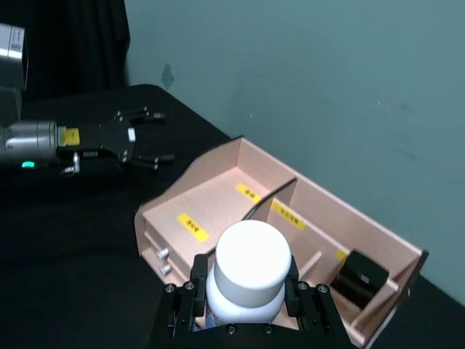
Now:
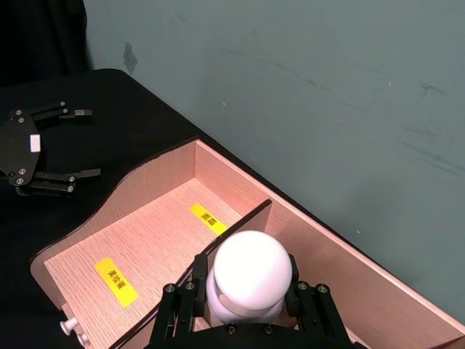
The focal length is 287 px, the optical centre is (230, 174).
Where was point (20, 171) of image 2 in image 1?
[124, 153]
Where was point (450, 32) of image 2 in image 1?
[415, 71]
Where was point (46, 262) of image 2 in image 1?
[144, 214]
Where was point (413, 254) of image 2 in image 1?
[397, 229]
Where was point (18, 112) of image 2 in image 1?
[118, 113]
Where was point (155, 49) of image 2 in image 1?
[193, 71]
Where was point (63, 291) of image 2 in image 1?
[159, 231]
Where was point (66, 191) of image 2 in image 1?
[152, 168]
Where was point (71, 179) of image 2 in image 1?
[156, 161]
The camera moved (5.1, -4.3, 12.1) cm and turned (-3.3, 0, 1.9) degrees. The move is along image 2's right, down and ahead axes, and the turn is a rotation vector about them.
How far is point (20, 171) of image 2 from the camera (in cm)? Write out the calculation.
Same point in image 1: (124, 153)
Lens distortion: small
Without the rotation = (124, 153) rotated by (3.3, 0, -1.9) degrees = (122, 140)
Disparity in x = 122 − 20 = 102 px
Pixels from centre = 122 − 230 = -108 px
Depth = (focal length × move right − pixels from centre × move ahead) / disparity = (287 × 5.1 − (-108) × 12.1) / 102 = (1463.7 − (-1306.8)) / 102 = 2770.5 / 102 = 27.2 cm
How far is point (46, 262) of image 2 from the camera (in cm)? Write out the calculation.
Same point in image 1: (144, 214)
Lens distortion: small
Without the rotation = (144, 214) rotated by (3.3, 0, -1.9) degrees = (146, 200)
Disparity in x = 146 − 46 = 100 px
Pixels from centre = 146 − 230 = -84 px
Depth = (focal length × move right − pixels from centre × move ahead) / disparity = (287 × 5.1 − (-84) × 12.1) / 100 = (1463.7 − (-1016.4)) / 100 = 2480.1 / 100 = 24.8 cm
